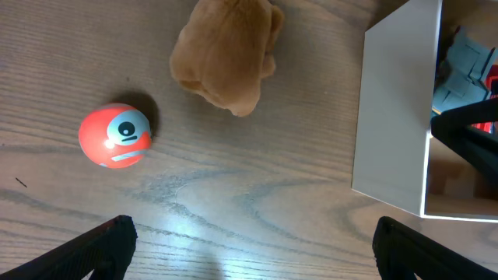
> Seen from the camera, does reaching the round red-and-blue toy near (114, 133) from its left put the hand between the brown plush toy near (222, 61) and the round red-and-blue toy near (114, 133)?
no
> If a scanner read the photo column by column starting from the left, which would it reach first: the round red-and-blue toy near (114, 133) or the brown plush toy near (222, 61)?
the round red-and-blue toy
